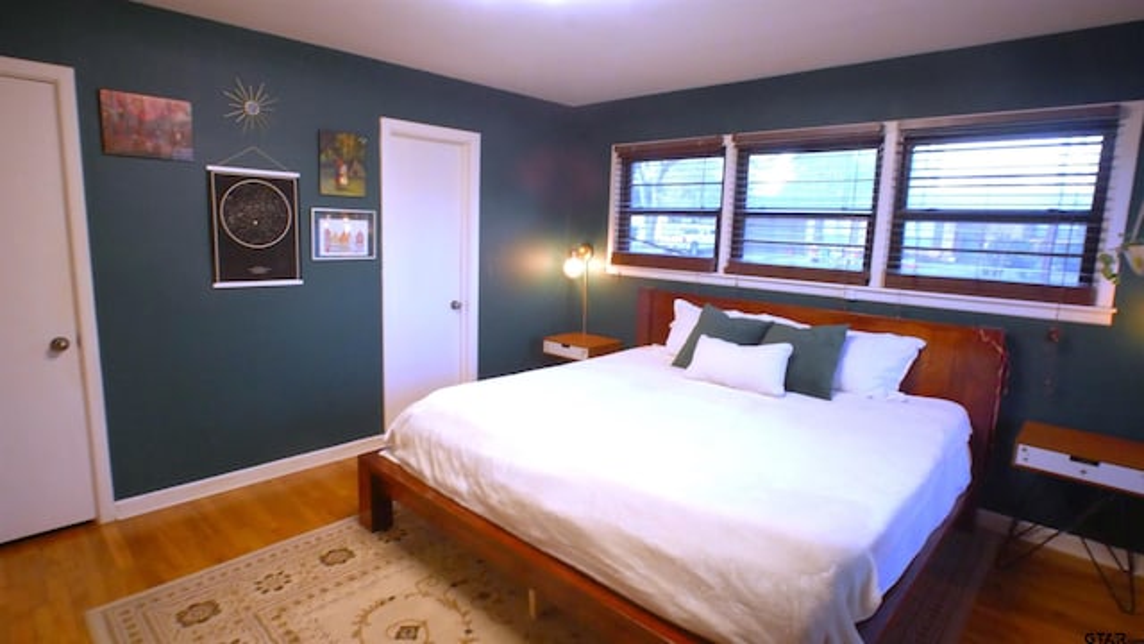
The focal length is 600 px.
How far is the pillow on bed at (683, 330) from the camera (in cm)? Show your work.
Edges: (689, 301), (671, 354)
Real size ~ 35.7 cm
Apparent size = sqrt((689 - 671)**2 + (354 - 301)**2) = 56 px
Distance = focal length * real size / apparent size = 600 * 35.7 / 56 = 382.5 cm
